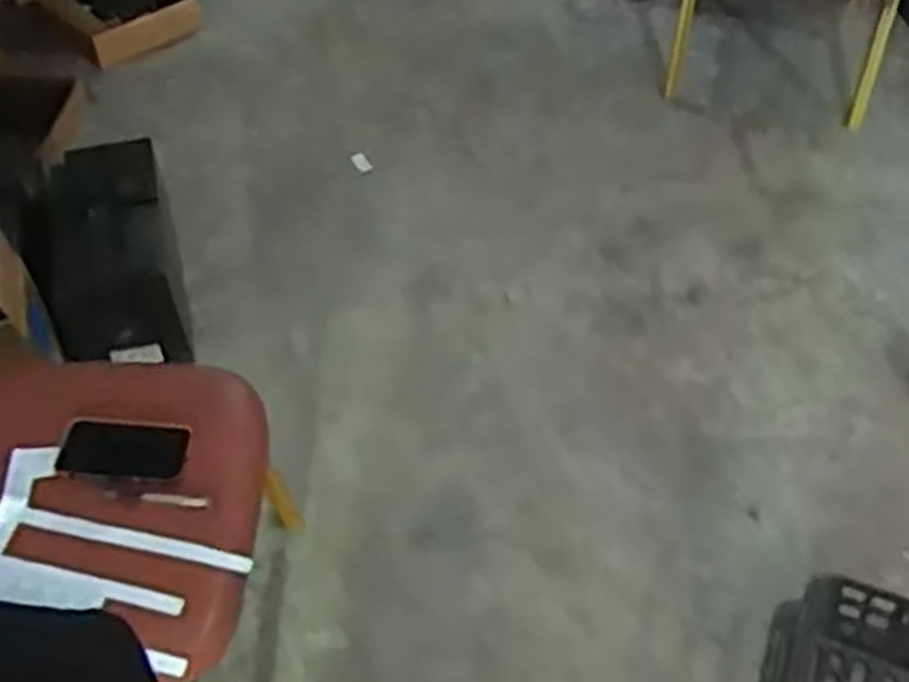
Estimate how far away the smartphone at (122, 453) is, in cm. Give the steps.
Opposite edges: (60, 446), (186, 456)
Real span across the view ≈ 14.9 cm
Span in pixels = √((186 − 60)² + (456 − 446)²) = 126 px
Focal length ≈ 1070 px
Depth = focal length × real span ÷ span in pixels = 1070 × 14.9 ÷ 126 = 126.5 cm
